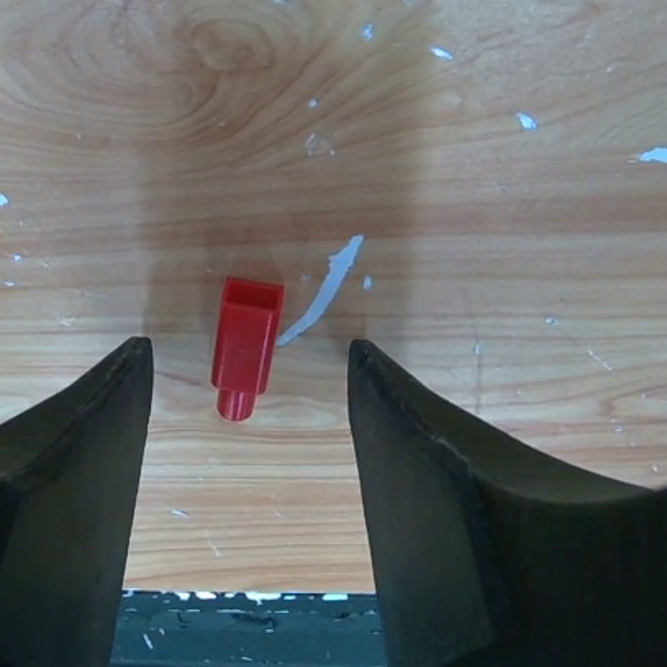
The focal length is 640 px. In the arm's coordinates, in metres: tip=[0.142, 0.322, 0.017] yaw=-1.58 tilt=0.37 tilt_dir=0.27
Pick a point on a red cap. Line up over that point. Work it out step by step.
Red cap: at (249, 313)
Where the gripper would land: (226, 353)
Offset right in the picture ≈ 0.006 m
Offset up in the picture ≈ 0.015 m
Picture right, in the arm's axes = (cos(yaw), sin(yaw)) = (cos(-1.58), sin(-1.58)) = (-0.009, -1.000)
Picture up, in the arm's axes = (-sin(yaw), cos(yaw)) = (1.000, -0.009)
Move = offset right · picture right + offset up · picture up = 0.006 · (-0.009, -1.000) + 0.015 · (1.000, -0.009) = (0.015, -0.006) m
New position = tip + move = (0.142, 0.322) + (0.015, -0.006) = (0.157, 0.316) m
Distance to move = √(0.015² + (-0.006)²) = 0.016 m
Lined up before moving (within 0.02 m)? 0.016 < 0.02, so yes
